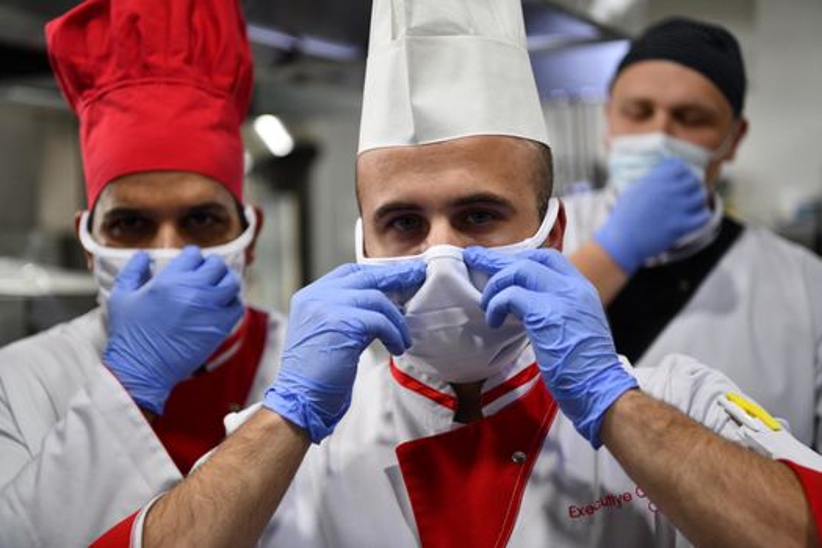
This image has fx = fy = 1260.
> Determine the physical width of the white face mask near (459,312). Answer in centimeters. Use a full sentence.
Side to side, the width of the white face mask near (459,312) is about 16.0 cm.
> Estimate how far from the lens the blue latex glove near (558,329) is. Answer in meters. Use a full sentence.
In this image, the depth of the blue latex glove near (558,329) is roughly 1.120 m.
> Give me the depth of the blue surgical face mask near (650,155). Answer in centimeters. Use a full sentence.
The blue surgical face mask near (650,155) lies at roughly 170.5 cm from the camera.
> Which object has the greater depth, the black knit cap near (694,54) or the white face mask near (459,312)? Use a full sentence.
Between the white face mask near (459,312) and the black knit cap near (694,54), the one that lies farther from the camera is the black knit cap.
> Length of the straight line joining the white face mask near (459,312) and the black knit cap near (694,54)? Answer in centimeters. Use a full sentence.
distance from the white face mask near (459,312) to the black knit cap near (694,54) is roughly 73.3 cm
